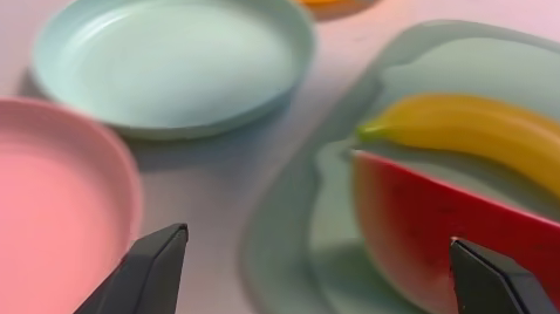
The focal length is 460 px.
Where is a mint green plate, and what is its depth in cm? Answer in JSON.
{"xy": [182, 54], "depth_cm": 35.2}
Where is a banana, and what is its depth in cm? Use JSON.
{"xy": [479, 127], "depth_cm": 26.9}
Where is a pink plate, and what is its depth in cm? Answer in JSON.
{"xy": [24, 195], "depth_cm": 27.1}
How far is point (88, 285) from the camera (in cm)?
23.6
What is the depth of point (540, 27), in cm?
39.4
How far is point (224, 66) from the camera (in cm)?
34.4
